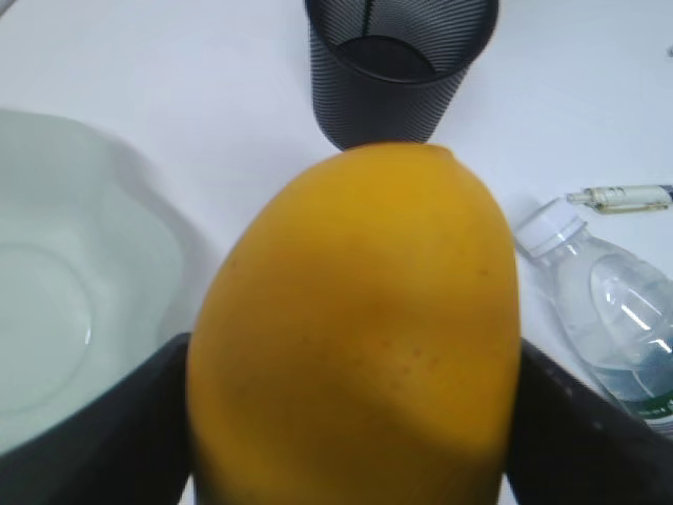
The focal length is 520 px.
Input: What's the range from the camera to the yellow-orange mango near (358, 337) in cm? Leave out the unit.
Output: 8
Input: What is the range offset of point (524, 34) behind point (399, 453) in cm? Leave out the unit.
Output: 25
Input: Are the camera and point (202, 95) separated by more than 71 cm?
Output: No.
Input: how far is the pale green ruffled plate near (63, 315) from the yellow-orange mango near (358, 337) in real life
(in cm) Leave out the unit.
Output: 25
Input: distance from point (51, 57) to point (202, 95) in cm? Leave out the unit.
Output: 9
